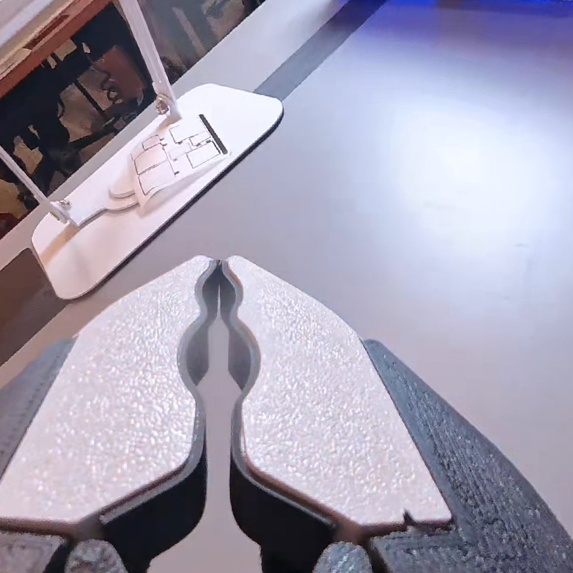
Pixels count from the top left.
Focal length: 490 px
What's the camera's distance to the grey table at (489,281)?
About 8 inches.

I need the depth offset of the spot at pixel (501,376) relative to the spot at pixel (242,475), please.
Close to 5 inches.

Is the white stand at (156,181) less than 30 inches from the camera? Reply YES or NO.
YES

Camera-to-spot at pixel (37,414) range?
It's roughly 3 inches from the lens.

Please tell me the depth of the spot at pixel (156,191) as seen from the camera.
Approximately 14 inches.

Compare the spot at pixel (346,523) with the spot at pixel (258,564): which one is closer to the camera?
Going with the spot at pixel (346,523).

